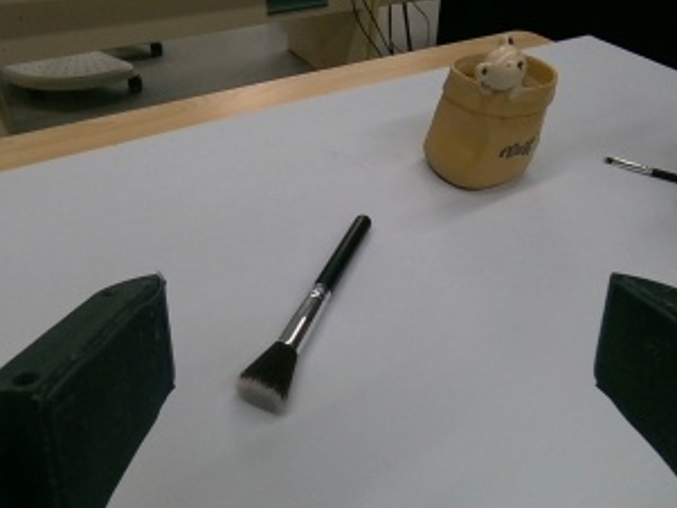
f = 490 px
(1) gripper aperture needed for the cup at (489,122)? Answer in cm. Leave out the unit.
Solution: 7.3
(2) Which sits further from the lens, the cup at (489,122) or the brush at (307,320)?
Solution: cup
